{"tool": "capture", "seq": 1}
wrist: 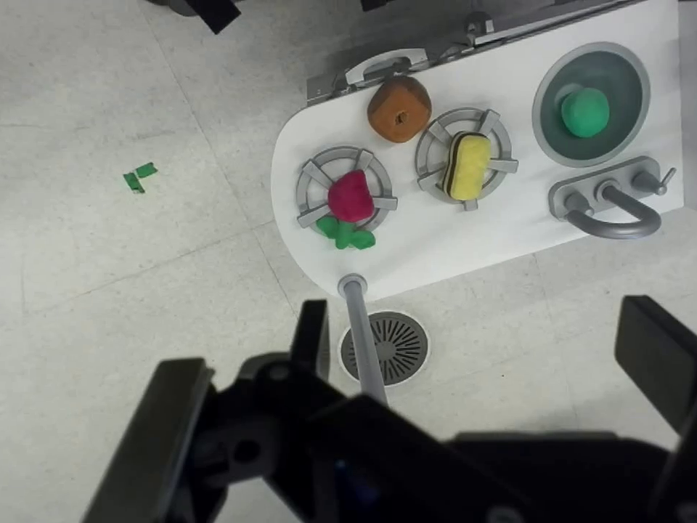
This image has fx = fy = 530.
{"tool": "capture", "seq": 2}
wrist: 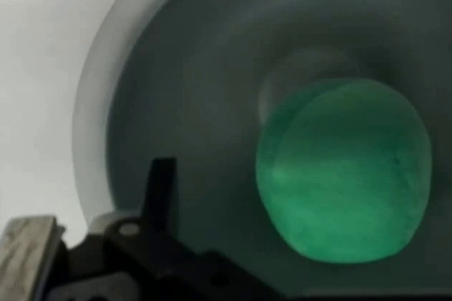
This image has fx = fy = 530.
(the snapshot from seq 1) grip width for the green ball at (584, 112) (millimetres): 64
